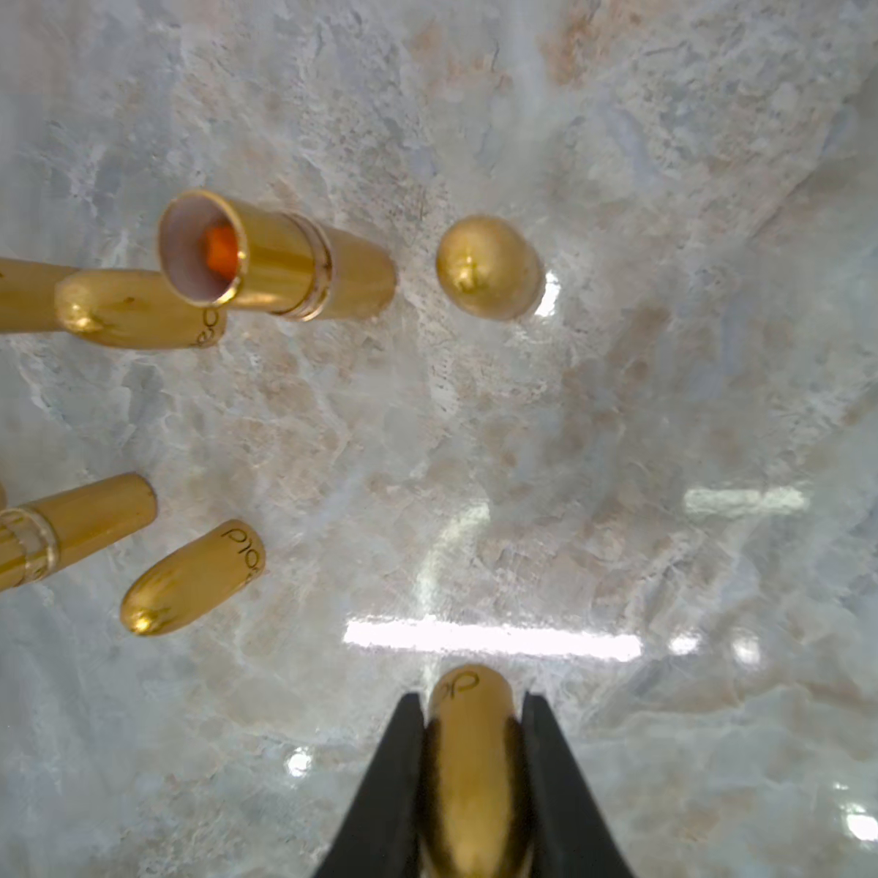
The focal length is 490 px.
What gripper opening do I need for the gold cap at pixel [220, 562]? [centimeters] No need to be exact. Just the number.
2
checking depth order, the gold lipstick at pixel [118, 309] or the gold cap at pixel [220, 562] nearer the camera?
gold lipstick
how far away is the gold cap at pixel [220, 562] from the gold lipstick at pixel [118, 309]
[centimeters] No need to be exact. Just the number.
7
